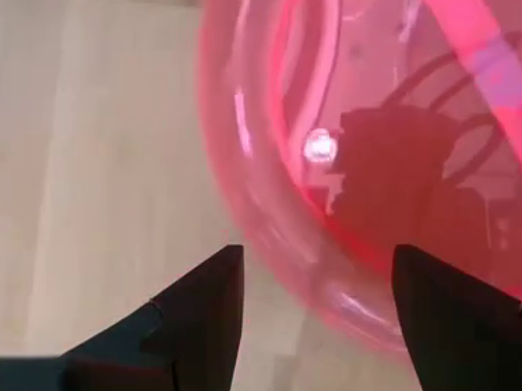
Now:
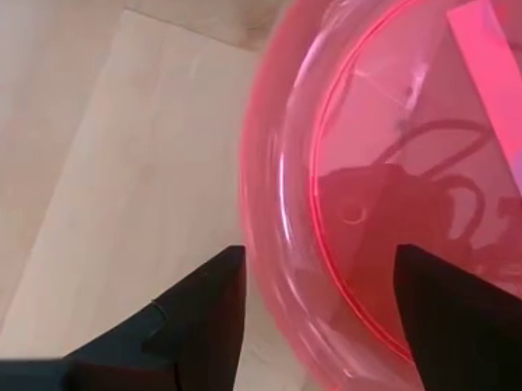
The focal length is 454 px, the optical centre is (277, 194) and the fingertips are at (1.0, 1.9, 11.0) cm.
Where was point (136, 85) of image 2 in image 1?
[94, 69]
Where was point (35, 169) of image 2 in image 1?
[23, 166]
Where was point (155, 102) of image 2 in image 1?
[117, 80]
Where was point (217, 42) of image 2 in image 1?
[162, 7]
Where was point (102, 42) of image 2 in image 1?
[55, 29]
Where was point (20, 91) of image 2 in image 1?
out of view
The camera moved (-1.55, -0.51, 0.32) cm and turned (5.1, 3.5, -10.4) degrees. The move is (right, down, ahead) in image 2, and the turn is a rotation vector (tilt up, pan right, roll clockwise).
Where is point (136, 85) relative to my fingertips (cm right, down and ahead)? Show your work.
Match in image 1: (94, 69)
Lens distortion: small
Corrected for the turn = (94, 69) rotated by (-5.1, -3.5, 10.4) degrees = (88, 76)
Disparity in x = 88 - 136 = -48 px
Pixels from centre = 88 - 277 = -189 px
Depth = (focal length * move right - pixels from centre * move ahead) / disparity = (454 * (-1.55) - (-189) * 0.32) / (-48) = (-703.7 - (-60.48)) / (-48) = -643.22 / (-48) = 13.4 cm
Right of the camera = (x - centre x) * depth / focal length = (136 - 277) * 13.4 / 454 = -4.2 cm
Down from the camera = (y - centre y) * depth / focal length = (85 - 194) * 13.4 / 454 = -3.2 cm
From the fingertips = (right, down, depth) - fingertips = (-4.2, -3.2, 13.4) - (1.0, 1.9, 11.0) = (-5.2, -5.1, 2.4) cm
If I closed now, would that point be between the fingertips? no
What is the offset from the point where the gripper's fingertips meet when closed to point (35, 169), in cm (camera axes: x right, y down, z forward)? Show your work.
Match in image 1: (23, 166)
Lens distortion: small
Corrected for the turn = (23, 166) rotated by (-5.1, -3.5, 10.4) degrees = (-7, 157)
Disparity in x = -7 - 35 = -42 px
Pixels from centre = -7 - 277 = -284 px
Depth = (focal length * move right - pixels from centre * move ahead) / disparity = (454 * (-1.55) - (-284) * 0.32) / (-42) = (-703.7 - (-90.88)) / (-42) = -612.82 / (-42) = 14.6 cm
Right of the camera = (x - centre x) * depth / focal length = (35 - 277) * 14.6 / 454 = -7.8 cm
Down from the camera = (y - centre y) * depth / focal length = (169 - 194) * 14.6 / 454 = -0.8 cm
From the fingertips = (right, down, depth) - fingertips = (-7.8, -0.8, 14.6) - (1.0, 1.9, 11.0) = (-8.8, -2.7, 3.6) cm
If I closed now, would that point be between the fingertips? no
